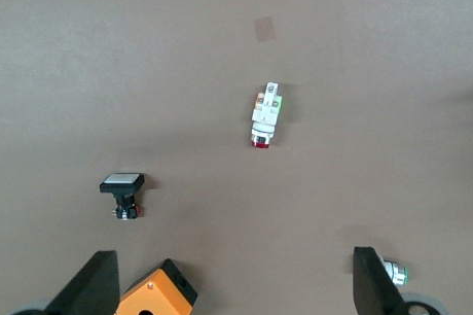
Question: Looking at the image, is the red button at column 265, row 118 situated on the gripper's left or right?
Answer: right

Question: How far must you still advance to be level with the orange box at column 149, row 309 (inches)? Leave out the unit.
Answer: 12.7

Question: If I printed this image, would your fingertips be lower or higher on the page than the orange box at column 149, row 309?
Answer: higher

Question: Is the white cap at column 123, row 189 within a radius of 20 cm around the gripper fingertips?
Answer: no

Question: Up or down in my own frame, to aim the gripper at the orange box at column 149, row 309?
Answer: down

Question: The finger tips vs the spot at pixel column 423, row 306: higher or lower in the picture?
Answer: higher

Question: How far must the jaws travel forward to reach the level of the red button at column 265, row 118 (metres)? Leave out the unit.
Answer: 0.335

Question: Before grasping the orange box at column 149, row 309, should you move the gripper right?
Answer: no

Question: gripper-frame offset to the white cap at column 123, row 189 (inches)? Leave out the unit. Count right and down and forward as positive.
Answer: (-6.9, 3.1, 14.0)

